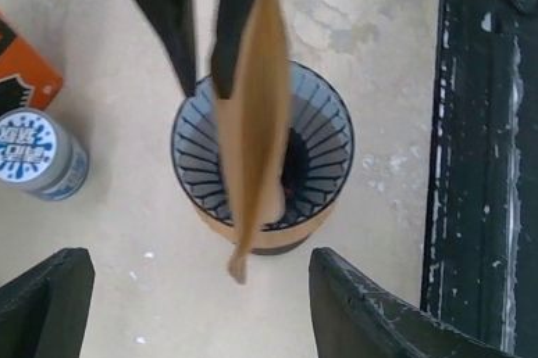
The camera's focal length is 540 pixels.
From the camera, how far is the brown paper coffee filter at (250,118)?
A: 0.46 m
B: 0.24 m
B: 0.24 m
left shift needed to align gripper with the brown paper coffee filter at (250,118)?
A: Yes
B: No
B: No
